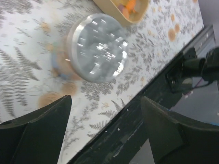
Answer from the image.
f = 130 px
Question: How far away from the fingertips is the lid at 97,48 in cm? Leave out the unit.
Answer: 6.7

